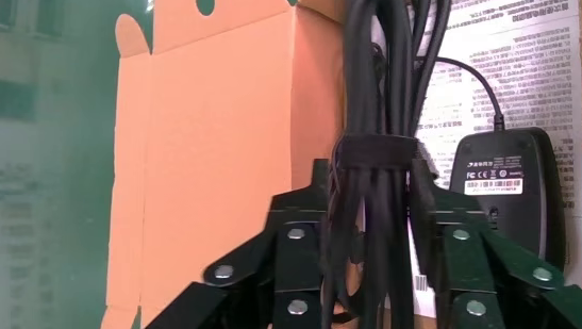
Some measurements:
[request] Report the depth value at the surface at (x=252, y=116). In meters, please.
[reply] 0.322
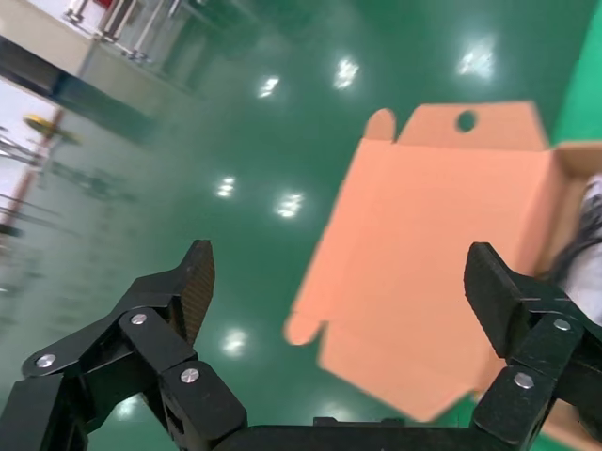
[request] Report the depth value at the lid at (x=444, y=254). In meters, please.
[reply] 0.415
